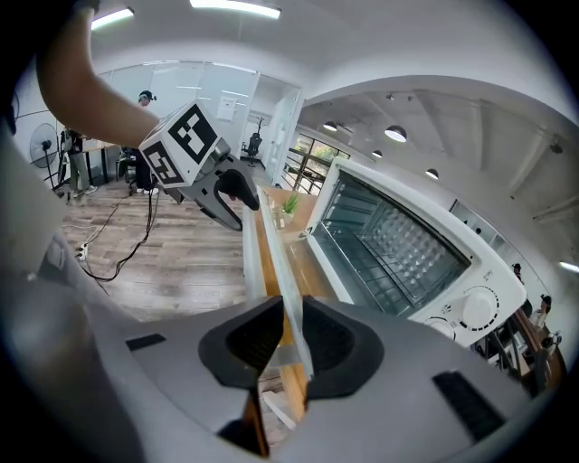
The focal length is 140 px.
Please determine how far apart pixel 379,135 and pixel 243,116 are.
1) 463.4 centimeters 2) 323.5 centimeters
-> 1
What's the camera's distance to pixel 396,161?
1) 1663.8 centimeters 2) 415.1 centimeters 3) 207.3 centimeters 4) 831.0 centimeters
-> 2
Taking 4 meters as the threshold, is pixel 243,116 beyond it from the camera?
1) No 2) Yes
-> 1
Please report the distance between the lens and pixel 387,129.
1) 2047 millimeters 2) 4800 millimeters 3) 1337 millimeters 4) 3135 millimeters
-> 1
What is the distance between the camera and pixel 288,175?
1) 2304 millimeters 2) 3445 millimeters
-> 2
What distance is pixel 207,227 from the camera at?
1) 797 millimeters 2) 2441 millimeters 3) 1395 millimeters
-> 3
